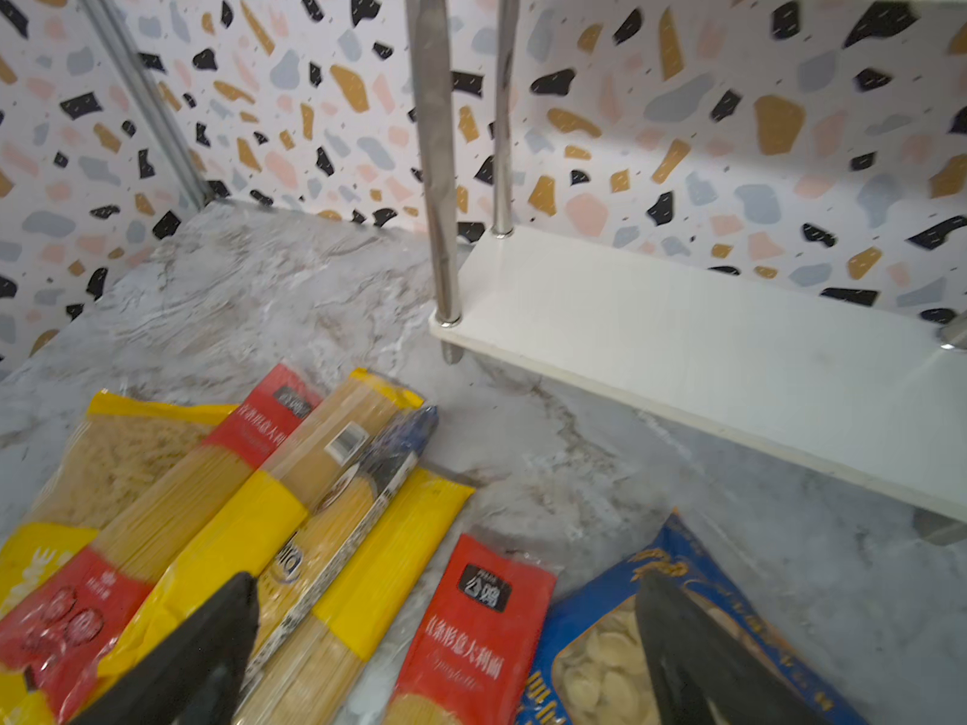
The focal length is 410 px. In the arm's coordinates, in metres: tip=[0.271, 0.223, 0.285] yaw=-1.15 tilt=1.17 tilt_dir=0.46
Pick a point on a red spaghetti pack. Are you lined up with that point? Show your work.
Red spaghetti pack: pixel (475, 643)
Where the gripper would land if lowered vertically: (475, 682)
Error right in the picture ≈ 0.001 m
Error up in the picture ≈ 0.022 m
Picture right, in the arm's axes = (cos(yaw), sin(yaw)) = (cos(-1.15), sin(-1.15)) = (0.408, -0.913)
Picture up, in the arm's axes = (-sin(yaw), cos(yaw)) = (0.913, 0.408)
Move = error right * picture right + error up * picture up = 0.001 * (0.408, -0.913) + 0.022 * (0.913, 0.408) = (0.020, 0.008) m
New position = tip + move = (0.271, 0.223) + (0.020, 0.008) = (0.291, 0.231) m
Length of the move = sqrt(0.020^2 + 0.008^2) = 0.022 m
Lined up (within 0.02 m)? 0.022 >= 0.02, so no
